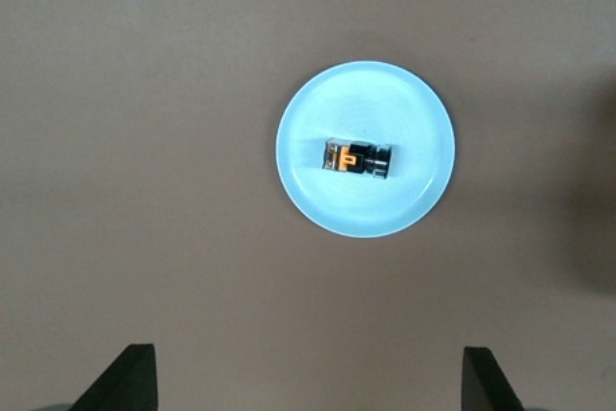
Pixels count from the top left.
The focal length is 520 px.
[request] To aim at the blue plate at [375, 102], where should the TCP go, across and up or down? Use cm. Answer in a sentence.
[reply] The alignment correction needed for the blue plate at [375, 102] in the gripper frame is 4.4 centimeters right and 10.8 centimeters up.
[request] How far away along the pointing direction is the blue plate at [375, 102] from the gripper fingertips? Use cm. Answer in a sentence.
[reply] The axial distance from the jaws to the blue plate at [375, 102] is 38.8 centimeters.
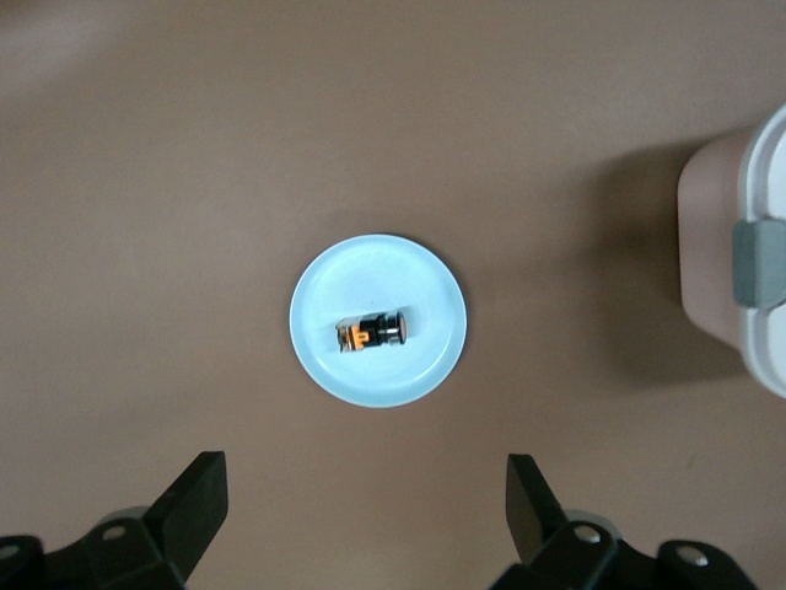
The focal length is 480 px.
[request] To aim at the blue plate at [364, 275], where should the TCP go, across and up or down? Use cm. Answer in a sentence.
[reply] The alignment correction needed for the blue plate at [364, 275] in the gripper frame is 2.5 centimeters left and 5.8 centimeters up.
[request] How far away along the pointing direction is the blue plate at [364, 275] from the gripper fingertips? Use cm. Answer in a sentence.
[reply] The axial distance from the jaws to the blue plate at [364, 275] is 34.3 centimeters.
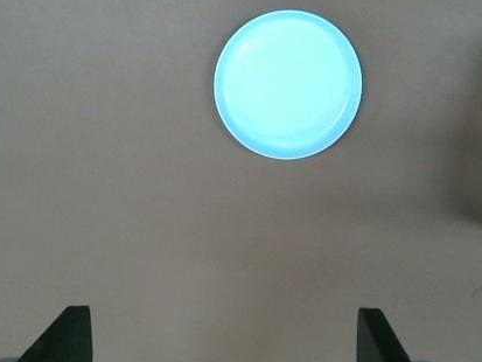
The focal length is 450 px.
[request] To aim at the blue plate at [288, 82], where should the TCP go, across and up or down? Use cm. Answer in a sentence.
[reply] The alignment correction needed for the blue plate at [288, 82] in the gripper frame is 5.6 centimeters right and 12.8 centimeters up.
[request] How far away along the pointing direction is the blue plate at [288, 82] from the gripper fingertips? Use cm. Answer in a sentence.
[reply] The axial distance from the jaws to the blue plate at [288, 82] is 42.7 centimeters.
